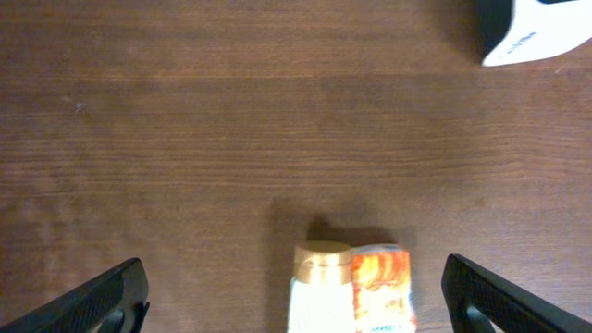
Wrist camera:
[request] to reach the small orange box located at (381,266) do the jaws go right? Yes or no?
[reply] Yes
[request] How far does the TCP still need to travel forward to reach the level of the small orange box located at (381,266)? Answer in cm. No need to be exact.
[reply] 12
